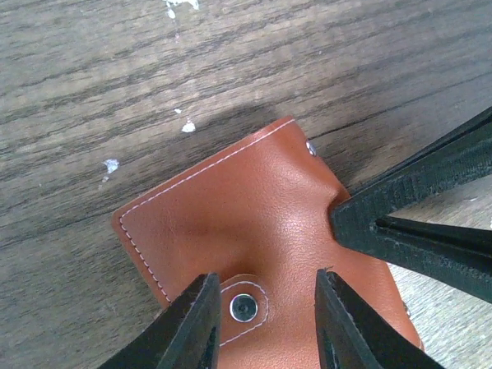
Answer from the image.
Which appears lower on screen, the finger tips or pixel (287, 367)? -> Pixel (287, 367)
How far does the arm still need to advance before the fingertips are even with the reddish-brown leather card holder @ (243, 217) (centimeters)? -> About 2.7 centimetres
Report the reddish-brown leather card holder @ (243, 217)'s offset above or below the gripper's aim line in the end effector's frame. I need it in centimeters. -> 0.9 centimetres up
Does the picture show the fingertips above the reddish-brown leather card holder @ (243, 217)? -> No
